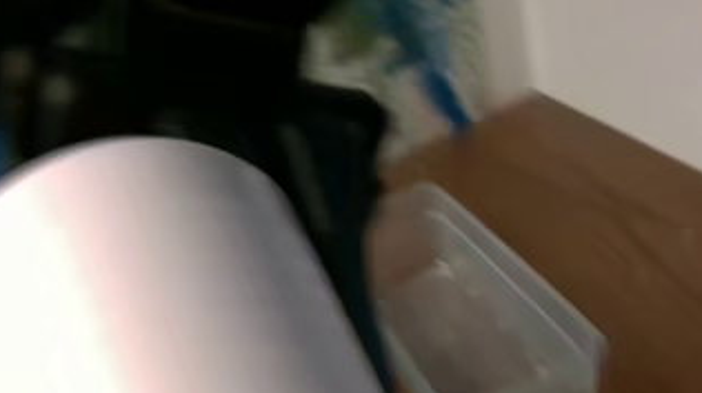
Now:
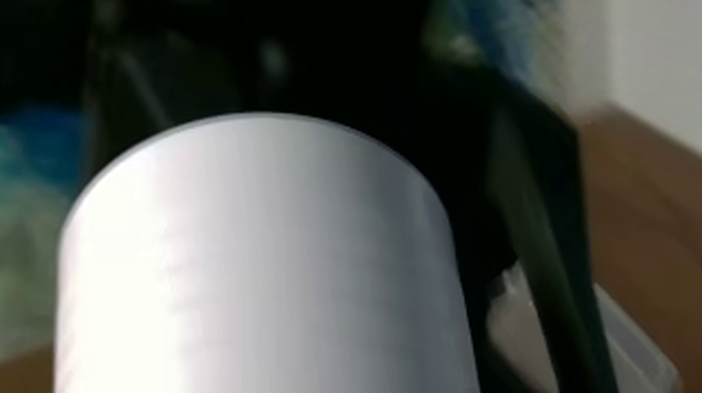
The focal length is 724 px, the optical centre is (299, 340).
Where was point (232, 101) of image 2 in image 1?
moved
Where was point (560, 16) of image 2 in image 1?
[477, 11]
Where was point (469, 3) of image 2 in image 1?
[387, 4]
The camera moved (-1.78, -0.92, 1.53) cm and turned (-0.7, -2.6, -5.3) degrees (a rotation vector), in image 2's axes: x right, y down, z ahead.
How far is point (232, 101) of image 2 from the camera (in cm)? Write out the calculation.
Match in image 1: it moved, so can't triangulate
Depth by eye ≈ 13.7 cm
